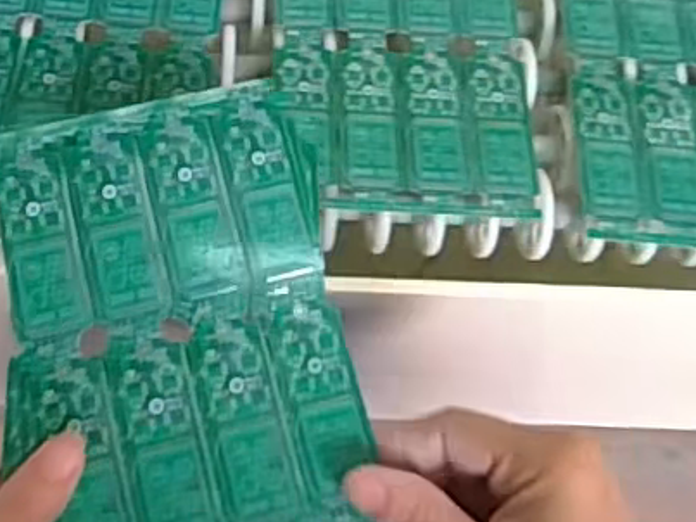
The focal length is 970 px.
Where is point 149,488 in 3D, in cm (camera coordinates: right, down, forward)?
(-7.2, 7.9, 35.4)

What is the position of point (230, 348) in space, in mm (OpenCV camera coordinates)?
(-45, 32, 368)

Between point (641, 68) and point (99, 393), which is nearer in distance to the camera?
point (99, 393)

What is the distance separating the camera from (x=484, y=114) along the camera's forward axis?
456mm

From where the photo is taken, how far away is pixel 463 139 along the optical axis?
0.449 meters

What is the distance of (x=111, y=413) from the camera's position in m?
0.356

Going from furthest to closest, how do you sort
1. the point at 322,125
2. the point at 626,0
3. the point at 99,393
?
the point at 626,0 → the point at 322,125 → the point at 99,393

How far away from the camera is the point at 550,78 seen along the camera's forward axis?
492 millimetres

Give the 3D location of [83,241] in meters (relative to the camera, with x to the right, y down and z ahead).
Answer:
(-0.102, -0.008, 0.365)

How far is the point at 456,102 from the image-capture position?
45.5cm

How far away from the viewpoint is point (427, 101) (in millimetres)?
454

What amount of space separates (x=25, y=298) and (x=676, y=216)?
286 mm

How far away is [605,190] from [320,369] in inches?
6.56

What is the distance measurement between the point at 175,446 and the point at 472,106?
0.209 metres

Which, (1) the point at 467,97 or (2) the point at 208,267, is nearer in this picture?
(2) the point at 208,267

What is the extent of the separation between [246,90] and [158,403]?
0.127 meters

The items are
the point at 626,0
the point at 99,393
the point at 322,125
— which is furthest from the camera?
the point at 626,0

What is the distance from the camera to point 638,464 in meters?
1.538

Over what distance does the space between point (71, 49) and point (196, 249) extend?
13.3 cm

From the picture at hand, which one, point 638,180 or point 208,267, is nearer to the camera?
point 208,267

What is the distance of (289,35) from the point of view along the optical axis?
0.455m

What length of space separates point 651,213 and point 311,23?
6.96 inches

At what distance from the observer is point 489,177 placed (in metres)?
0.447
